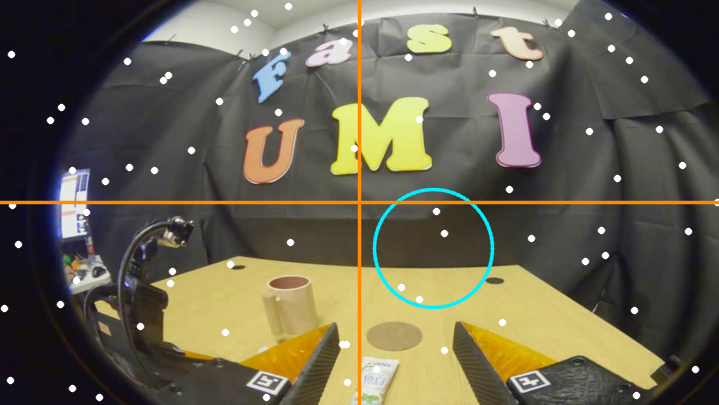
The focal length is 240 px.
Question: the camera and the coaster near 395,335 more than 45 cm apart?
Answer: Nope.

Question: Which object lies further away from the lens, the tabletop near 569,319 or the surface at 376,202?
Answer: The surface at 376,202.

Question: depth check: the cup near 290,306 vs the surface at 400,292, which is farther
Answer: The surface at 400,292.

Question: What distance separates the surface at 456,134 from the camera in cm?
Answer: 68 cm.

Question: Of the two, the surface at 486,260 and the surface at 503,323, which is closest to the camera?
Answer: The surface at 503,323.

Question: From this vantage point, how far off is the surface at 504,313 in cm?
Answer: 33 cm.

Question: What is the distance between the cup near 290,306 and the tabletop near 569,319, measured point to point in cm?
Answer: 50 cm.

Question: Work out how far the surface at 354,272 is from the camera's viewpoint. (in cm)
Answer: 70 cm.

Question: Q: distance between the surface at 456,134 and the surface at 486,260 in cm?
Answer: 48 cm.

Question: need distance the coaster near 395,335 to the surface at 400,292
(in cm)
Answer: 19 cm.

